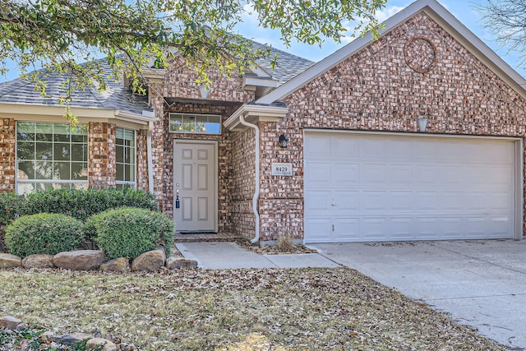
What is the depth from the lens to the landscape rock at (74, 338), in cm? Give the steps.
Edge pixels: (55, 339), (92, 336)
Physical size parallel to the image plane ≈ 30.9 cm
Apparent size = √((92 − 55)² + (339 − 336)²) = 37 px
Focal length ≈ 460 px
Distance from the camera = focal length × physical size / apparent size = 460 × 30.9 / 37 = 384.2 cm
